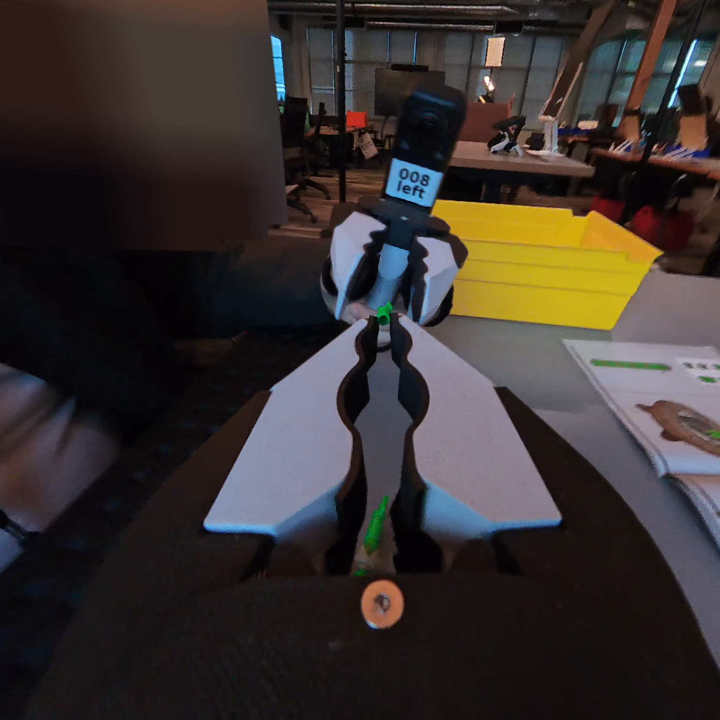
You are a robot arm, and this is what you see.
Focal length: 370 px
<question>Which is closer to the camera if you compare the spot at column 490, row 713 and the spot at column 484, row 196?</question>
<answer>The spot at column 490, row 713</answer>
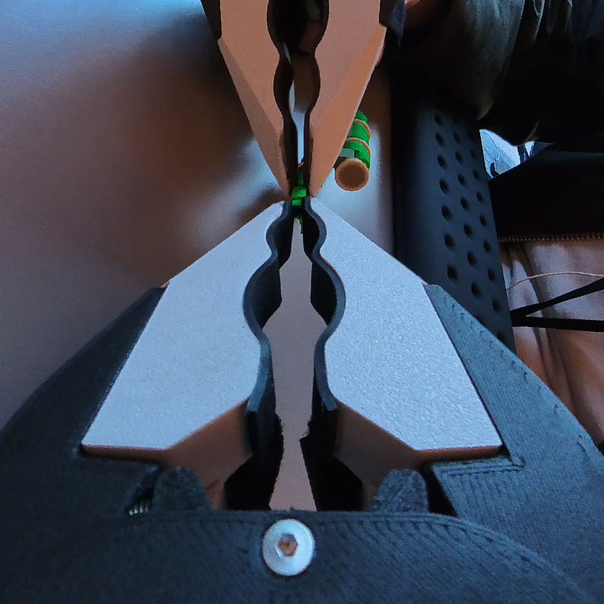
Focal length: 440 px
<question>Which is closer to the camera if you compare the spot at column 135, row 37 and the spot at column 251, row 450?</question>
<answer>The spot at column 251, row 450</answer>
